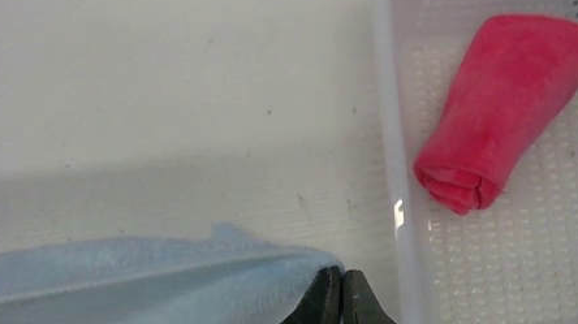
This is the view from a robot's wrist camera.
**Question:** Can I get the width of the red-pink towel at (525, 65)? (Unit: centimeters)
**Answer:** 8.3

